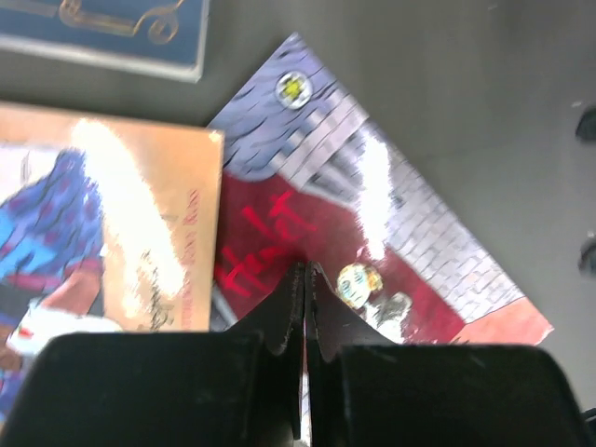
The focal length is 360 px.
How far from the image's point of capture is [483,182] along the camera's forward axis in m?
0.173

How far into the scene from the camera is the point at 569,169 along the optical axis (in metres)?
0.183

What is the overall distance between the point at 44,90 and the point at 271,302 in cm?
10.6

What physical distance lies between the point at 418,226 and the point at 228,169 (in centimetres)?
8.6

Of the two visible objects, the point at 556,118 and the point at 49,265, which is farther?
the point at 556,118

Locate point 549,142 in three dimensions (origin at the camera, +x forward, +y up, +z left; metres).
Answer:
(0.176, 0.040, -0.121)

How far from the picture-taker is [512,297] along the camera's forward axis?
183 millimetres

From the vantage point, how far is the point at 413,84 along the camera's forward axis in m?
0.153

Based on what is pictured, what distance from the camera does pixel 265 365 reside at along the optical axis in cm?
4.1

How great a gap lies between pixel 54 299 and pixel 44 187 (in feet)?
0.133

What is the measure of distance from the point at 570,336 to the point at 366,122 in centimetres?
18.1

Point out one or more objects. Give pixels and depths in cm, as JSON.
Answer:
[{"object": "red-covered book", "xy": [372, 214], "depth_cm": 15.6}, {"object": "orange book", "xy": [112, 233], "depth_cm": 12.6}]

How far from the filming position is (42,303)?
5.05 inches

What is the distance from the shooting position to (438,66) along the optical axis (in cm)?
15.4

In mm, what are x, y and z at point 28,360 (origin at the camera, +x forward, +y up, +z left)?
(133, -51, 102)

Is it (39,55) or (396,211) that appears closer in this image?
(39,55)

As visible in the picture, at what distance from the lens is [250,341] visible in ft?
0.116
